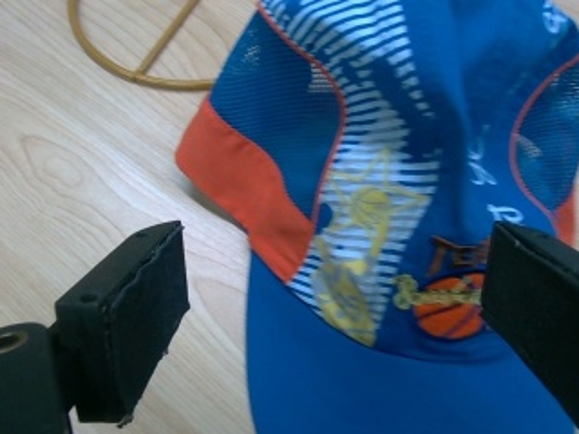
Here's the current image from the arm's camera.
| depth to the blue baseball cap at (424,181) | 12.5 cm |
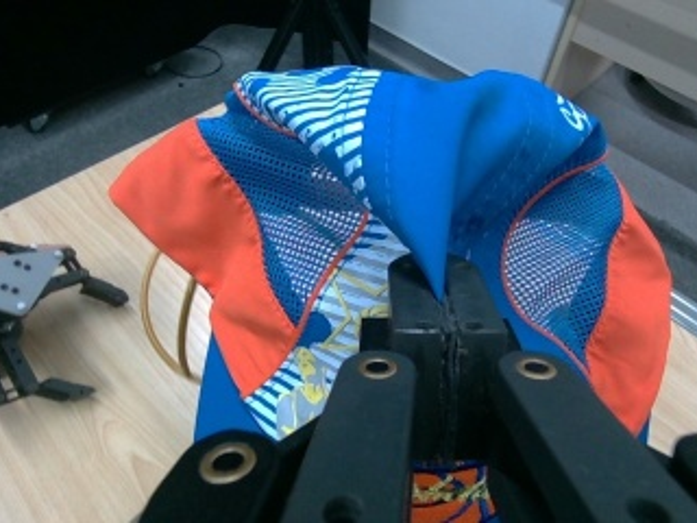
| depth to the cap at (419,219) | 9.5 cm |
